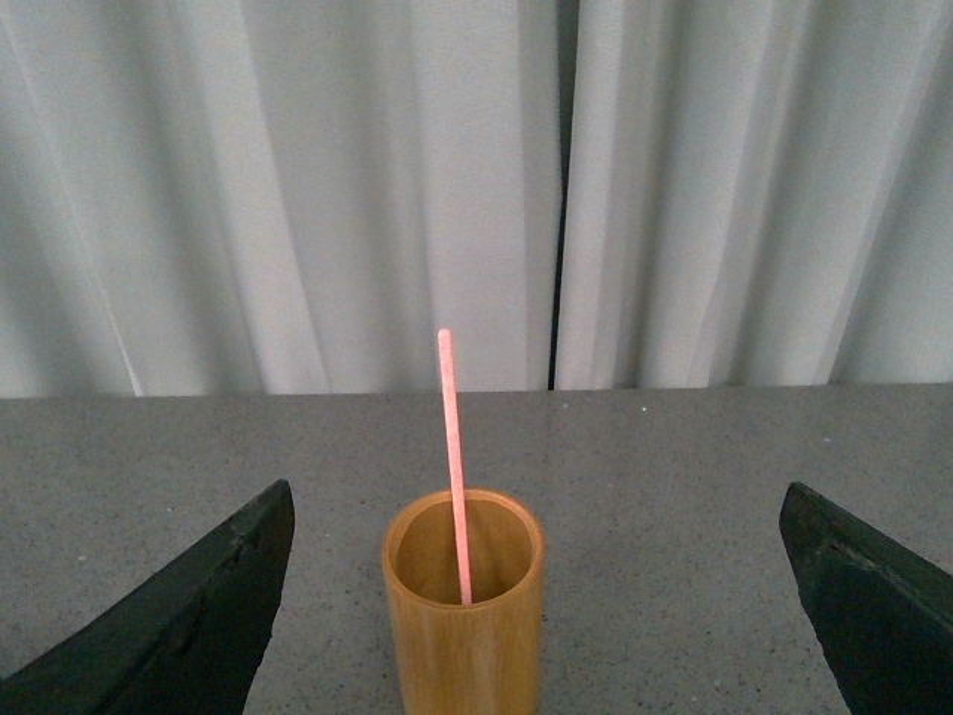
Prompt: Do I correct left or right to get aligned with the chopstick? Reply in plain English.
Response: To line up with the chopstick, the gripper must shift left.

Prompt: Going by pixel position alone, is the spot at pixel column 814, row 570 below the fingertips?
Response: Yes.

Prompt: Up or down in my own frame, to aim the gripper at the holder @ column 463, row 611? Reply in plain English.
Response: For pointing at the holder @ column 463, row 611, the required vertical shift in the gripper's own frame is down.

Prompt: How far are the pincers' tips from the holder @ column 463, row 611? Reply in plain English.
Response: Right now, the holder is 18.1 cm from the gripper tips.

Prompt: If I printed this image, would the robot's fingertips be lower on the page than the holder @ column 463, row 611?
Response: No.

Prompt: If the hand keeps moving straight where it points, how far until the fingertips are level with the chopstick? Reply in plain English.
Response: The chopstick lies ahead of the gripper tips, along the gripper axis, by 16.9 cm.

